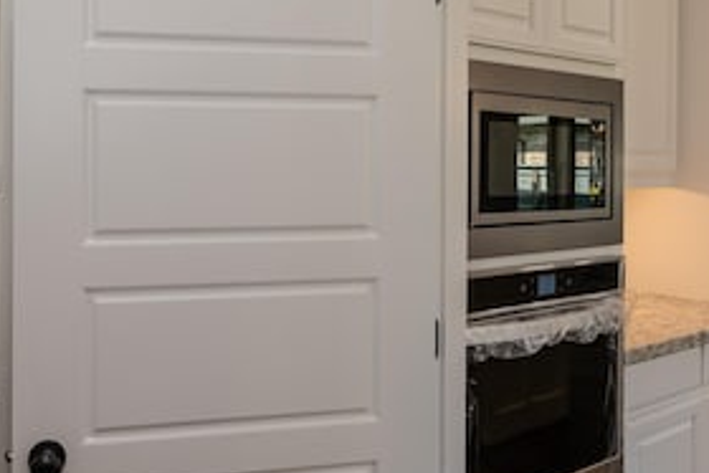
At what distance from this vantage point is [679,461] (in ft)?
8.48

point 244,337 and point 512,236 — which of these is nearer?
point 244,337

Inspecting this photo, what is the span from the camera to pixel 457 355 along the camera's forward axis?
1.69 metres

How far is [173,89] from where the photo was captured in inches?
49.1

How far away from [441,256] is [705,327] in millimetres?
1463

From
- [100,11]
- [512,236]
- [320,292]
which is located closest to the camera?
[100,11]

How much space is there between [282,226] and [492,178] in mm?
628

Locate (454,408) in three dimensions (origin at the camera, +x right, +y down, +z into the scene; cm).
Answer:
(21, 39, 170)

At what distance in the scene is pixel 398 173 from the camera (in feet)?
4.77

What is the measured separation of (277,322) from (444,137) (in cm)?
56

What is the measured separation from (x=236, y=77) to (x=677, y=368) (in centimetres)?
192

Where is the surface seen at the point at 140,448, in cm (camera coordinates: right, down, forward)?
(-42, 41, 130)

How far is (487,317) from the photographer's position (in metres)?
1.80

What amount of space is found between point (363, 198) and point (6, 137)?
0.76 meters

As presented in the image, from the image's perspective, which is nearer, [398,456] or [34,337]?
[34,337]

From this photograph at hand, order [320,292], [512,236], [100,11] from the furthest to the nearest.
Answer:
1. [512,236]
2. [320,292]
3. [100,11]

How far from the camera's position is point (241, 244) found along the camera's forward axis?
4.37ft

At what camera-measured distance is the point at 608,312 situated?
2.13 meters

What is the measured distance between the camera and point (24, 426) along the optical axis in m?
1.21

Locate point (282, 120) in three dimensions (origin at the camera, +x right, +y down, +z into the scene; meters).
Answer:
(-0.15, -0.24, 1.34)

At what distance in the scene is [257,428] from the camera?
4.57ft

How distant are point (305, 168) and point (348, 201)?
118 mm

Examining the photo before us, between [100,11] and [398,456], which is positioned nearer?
[100,11]
